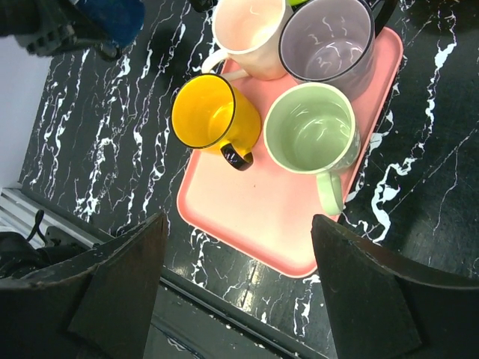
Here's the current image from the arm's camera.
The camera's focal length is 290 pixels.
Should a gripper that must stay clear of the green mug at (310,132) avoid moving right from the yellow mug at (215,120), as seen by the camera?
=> Yes.
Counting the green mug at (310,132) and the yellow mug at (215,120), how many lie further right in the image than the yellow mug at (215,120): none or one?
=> One.
